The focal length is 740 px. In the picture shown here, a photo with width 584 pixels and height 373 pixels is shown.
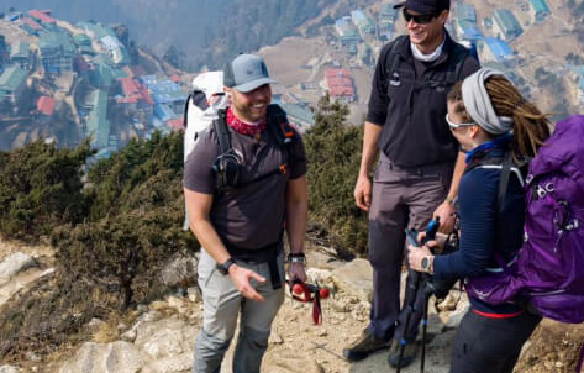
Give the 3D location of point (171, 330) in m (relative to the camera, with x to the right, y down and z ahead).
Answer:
(-0.95, 1.12, 5.88)

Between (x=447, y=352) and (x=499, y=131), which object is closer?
(x=499, y=131)

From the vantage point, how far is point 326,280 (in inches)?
266

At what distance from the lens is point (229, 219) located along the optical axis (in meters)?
3.94

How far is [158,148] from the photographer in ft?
72.1

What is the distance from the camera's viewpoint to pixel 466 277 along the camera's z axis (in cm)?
325

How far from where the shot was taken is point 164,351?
563 cm

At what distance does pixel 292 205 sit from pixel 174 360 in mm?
1983

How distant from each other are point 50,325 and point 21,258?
4.42 metres

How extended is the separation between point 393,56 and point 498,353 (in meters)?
1.88

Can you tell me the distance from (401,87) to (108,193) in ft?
36.8

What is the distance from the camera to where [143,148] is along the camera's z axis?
23903 millimetres

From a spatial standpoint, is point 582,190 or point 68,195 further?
point 68,195

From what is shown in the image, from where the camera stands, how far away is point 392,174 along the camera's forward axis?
176 inches

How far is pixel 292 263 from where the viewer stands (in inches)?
167

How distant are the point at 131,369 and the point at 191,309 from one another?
93cm

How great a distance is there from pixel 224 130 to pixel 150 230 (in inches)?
127

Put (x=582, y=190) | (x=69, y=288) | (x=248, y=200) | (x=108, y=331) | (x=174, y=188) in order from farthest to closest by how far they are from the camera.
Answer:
(x=174, y=188)
(x=69, y=288)
(x=108, y=331)
(x=248, y=200)
(x=582, y=190)

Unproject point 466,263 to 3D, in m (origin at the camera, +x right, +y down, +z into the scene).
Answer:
(0.73, 0.32, 3.17)

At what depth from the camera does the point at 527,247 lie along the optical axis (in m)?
3.11

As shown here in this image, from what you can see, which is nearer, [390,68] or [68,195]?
[390,68]

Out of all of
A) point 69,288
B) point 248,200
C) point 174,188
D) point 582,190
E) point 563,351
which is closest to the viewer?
point 582,190

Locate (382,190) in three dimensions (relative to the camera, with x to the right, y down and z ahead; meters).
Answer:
(0.54, 0.02, 4.54)
